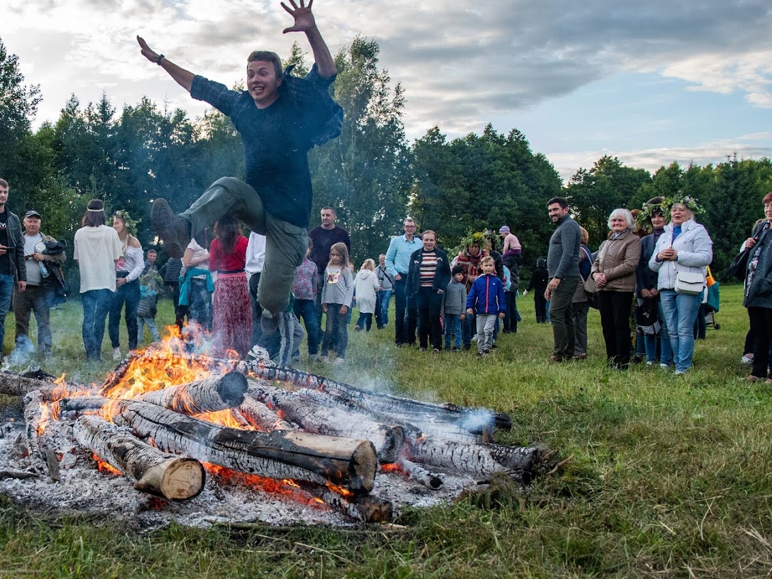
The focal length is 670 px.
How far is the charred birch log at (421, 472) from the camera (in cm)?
406.6
